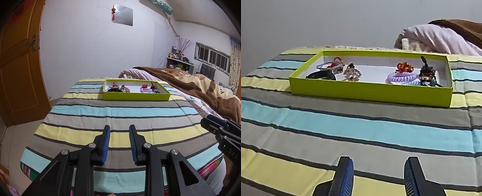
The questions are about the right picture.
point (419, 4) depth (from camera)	145.8 cm
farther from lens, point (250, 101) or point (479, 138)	point (250, 101)
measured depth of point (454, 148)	26.1 cm
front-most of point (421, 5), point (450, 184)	point (450, 184)
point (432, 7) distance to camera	148.5 cm
